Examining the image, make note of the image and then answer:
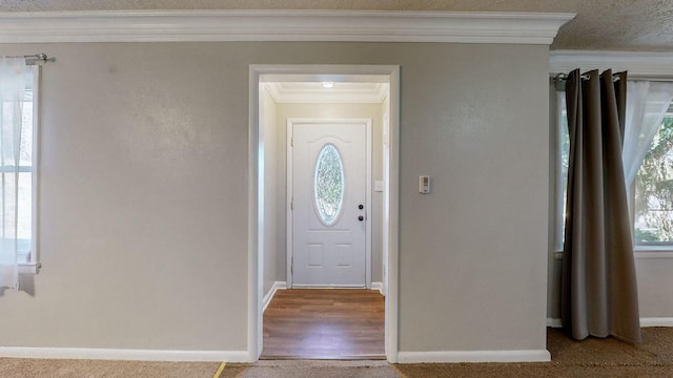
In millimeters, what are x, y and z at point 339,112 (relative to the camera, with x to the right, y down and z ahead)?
(31, -900, 3801)

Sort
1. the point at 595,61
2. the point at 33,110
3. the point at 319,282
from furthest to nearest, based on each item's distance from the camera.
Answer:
the point at 319,282 → the point at 595,61 → the point at 33,110

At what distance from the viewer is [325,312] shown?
3.11 metres

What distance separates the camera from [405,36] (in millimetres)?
2191

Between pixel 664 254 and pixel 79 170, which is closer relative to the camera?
pixel 79 170

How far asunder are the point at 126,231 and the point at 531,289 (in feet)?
9.32

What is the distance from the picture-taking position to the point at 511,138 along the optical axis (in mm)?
2240

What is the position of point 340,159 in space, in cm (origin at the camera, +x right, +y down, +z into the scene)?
(4, -36, 384)

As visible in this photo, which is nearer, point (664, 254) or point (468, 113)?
point (468, 113)

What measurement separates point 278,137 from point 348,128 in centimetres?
84

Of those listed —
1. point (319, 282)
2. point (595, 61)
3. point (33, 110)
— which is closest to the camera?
point (33, 110)

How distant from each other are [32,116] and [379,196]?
123 inches

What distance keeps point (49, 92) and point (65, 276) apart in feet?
4.20

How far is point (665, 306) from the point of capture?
9.26 feet

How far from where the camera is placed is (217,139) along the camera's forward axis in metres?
2.22

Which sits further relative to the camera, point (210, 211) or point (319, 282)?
point (319, 282)

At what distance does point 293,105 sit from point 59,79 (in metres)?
2.13

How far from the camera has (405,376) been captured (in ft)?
6.83

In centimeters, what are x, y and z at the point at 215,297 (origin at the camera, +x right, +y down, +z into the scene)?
(-84, 75, 223)

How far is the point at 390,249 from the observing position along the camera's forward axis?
2230 millimetres

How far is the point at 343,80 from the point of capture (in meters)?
2.29

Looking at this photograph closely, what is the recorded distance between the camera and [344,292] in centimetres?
369

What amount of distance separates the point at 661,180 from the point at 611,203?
2.71ft
